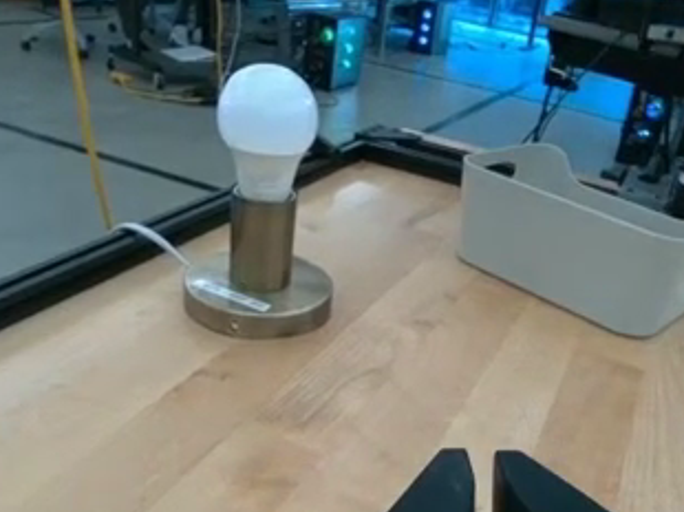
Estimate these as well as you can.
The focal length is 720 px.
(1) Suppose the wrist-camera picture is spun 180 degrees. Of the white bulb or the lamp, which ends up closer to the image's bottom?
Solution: The white bulb
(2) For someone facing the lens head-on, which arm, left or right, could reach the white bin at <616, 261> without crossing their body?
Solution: Left
